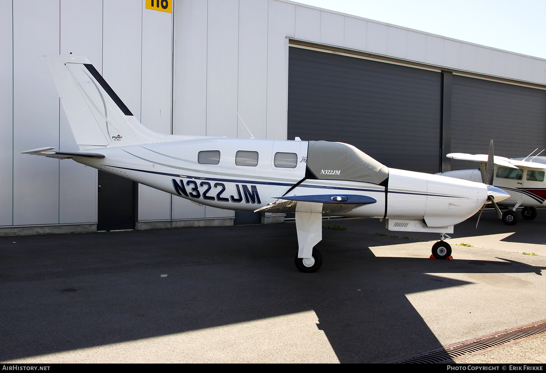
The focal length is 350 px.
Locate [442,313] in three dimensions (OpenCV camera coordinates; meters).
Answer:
(2.18, 1.65, 4.48)

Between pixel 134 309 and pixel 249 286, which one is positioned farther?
pixel 249 286

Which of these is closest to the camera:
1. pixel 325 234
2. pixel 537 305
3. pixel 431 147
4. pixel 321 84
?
pixel 537 305

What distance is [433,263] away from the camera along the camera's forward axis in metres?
7.16

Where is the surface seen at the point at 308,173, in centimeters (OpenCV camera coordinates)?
(69, -24, 672)

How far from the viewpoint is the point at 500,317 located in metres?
4.39

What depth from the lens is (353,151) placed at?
6.77 m

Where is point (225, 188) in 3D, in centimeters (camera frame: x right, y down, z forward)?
(-97, 4, 700)

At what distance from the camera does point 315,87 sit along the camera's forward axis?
1362 cm

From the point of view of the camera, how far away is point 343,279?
5973 millimetres

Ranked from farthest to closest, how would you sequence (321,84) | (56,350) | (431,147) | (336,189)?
(431,147)
(321,84)
(336,189)
(56,350)

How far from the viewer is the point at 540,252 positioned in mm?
8359

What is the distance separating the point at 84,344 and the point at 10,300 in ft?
6.60

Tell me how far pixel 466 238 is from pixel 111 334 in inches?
391

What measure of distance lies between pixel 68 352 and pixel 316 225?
4.16 m

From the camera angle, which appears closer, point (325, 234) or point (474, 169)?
point (325, 234)

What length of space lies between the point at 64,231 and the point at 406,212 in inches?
358

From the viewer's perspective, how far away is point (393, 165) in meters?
15.1

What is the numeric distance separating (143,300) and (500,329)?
14.6 feet

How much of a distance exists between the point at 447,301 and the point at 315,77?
10.6 meters

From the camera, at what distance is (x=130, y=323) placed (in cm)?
400

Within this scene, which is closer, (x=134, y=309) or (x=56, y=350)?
(x=56, y=350)

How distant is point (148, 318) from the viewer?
415cm
